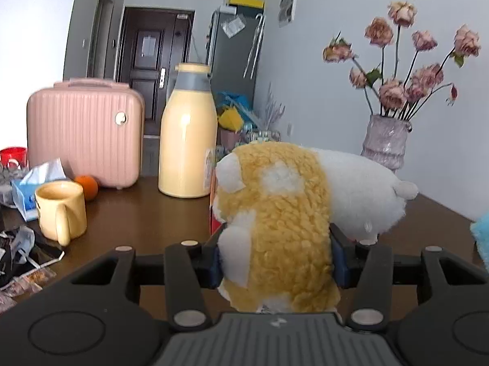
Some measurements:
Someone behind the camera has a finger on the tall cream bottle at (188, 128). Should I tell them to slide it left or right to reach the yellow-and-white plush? right
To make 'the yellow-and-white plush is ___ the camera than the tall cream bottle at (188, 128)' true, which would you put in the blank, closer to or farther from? closer to
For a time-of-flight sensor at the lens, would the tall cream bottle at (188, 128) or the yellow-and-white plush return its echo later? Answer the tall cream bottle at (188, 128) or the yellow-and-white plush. the tall cream bottle
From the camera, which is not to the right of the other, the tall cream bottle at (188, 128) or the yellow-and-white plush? the tall cream bottle
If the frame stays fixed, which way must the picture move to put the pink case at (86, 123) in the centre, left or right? right
